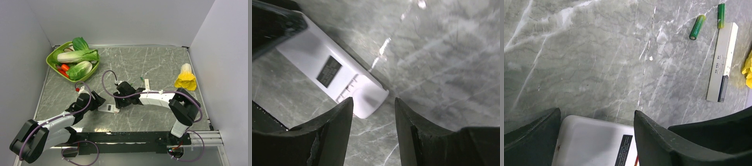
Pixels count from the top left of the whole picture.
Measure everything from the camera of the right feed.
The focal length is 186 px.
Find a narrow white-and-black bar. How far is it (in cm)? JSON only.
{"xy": [721, 62], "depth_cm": 34.8}
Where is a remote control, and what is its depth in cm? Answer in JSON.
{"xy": [590, 152], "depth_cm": 15.8}
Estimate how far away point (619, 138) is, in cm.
18.1
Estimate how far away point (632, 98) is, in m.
0.214
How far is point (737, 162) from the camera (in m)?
0.039
